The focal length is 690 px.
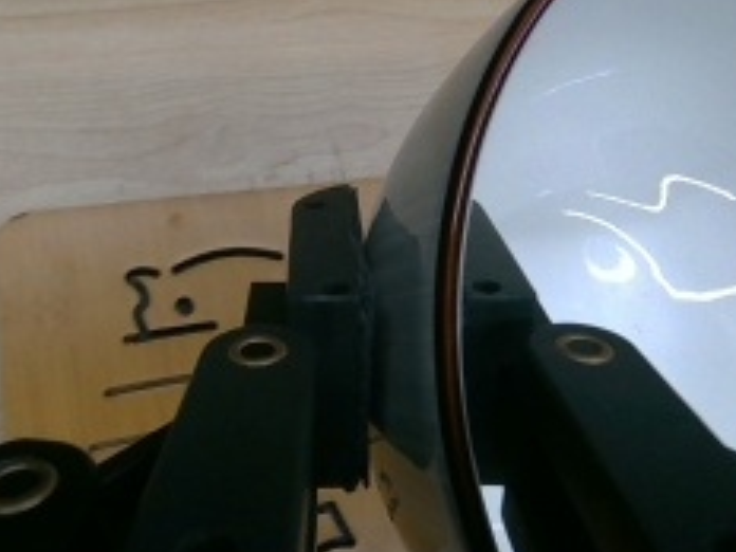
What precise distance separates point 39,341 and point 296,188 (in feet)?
0.311

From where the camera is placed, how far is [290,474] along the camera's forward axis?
0.061 metres

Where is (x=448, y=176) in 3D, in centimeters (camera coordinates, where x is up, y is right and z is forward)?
(1.2, 1.0, 8.6)

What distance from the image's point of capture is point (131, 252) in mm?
213

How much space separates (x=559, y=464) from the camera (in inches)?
2.72

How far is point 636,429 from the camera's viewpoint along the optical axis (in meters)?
0.066

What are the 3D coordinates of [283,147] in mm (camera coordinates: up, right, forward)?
(45, -30, 240)

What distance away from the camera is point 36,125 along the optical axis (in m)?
0.215

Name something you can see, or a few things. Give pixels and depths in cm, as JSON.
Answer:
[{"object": "wooden board", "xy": [128, 318], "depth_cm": 20.7}]

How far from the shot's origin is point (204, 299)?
21.6 cm

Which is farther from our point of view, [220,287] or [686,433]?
[220,287]

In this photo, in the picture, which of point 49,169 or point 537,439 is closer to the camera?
point 537,439

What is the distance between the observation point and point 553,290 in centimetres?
15.8

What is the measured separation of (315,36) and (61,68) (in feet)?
0.296

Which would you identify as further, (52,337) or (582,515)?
(52,337)

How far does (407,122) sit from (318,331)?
7.32 inches

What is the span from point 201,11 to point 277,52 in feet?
0.100

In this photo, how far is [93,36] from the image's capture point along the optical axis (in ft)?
0.749
